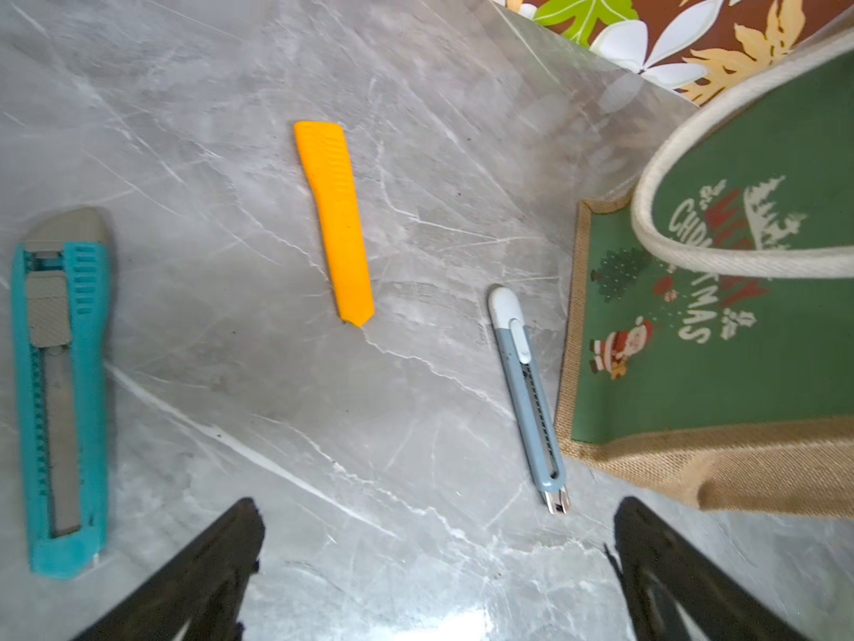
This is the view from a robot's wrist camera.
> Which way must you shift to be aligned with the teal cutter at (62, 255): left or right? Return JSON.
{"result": "left"}
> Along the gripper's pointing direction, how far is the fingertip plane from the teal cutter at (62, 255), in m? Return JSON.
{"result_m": 0.108}
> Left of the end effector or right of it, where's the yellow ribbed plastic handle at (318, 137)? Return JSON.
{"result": "left"}
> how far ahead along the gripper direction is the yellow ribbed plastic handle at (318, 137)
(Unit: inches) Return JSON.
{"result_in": 8.5}
